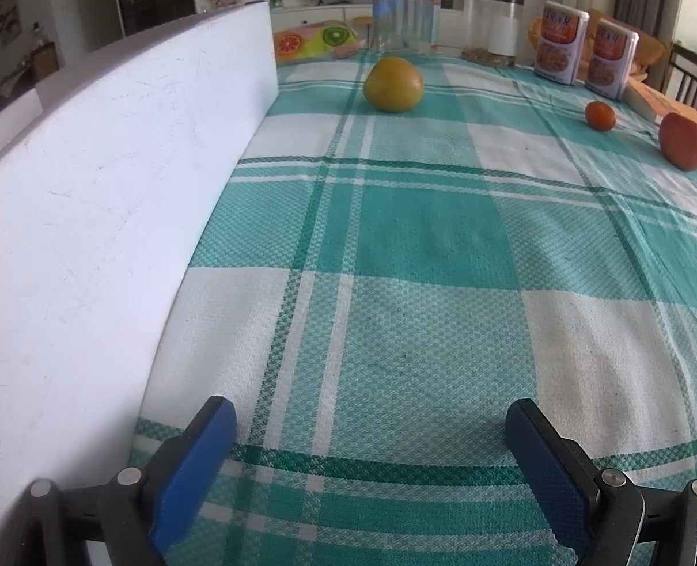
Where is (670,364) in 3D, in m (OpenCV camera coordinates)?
(0.147, 0.035, 0.109)

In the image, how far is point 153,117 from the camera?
0.118 m

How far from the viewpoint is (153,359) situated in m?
0.128

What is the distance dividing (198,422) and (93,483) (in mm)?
47

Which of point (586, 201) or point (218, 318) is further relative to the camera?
point (586, 201)

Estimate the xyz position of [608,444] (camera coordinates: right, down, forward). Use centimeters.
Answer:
(9.3, 5.7, 9.3)

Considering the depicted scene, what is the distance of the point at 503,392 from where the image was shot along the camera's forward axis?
0.114 m

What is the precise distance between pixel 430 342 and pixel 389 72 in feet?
0.711

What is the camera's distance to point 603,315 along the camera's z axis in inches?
5.15

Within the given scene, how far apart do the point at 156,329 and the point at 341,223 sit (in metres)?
0.100

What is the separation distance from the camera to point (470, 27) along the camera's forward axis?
0.376 m

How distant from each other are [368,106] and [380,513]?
0.289m

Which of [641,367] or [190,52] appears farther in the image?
[190,52]

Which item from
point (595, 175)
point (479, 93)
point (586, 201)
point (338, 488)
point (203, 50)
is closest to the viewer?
point (338, 488)

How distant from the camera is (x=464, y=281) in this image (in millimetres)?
148

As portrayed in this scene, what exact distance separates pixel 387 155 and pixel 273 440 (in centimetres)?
18.1

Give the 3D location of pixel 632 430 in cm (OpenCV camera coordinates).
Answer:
(10.8, 5.5, 9.4)

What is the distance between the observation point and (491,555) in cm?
7.7

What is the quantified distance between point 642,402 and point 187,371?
18.3 centimetres

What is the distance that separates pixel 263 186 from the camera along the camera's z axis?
202 mm

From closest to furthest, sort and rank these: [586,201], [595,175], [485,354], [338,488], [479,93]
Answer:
[338,488] → [485,354] → [586,201] → [595,175] → [479,93]

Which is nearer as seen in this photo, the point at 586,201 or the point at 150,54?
the point at 150,54

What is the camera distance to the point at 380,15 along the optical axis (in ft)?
1.218
